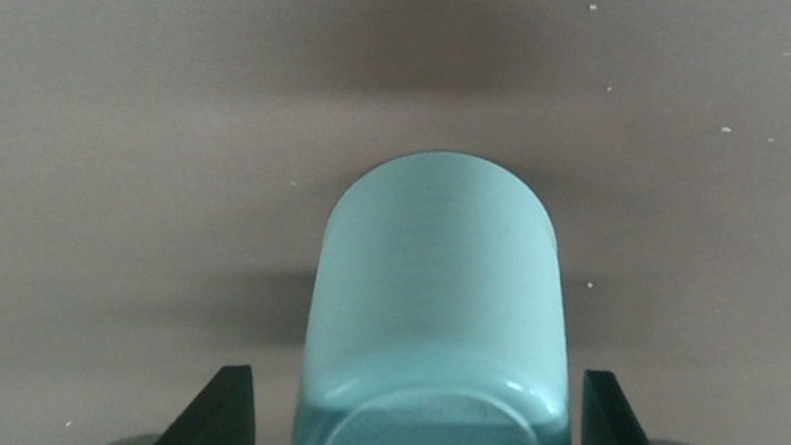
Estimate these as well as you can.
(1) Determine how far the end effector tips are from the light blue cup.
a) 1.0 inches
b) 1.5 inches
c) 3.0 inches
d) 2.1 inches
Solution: d
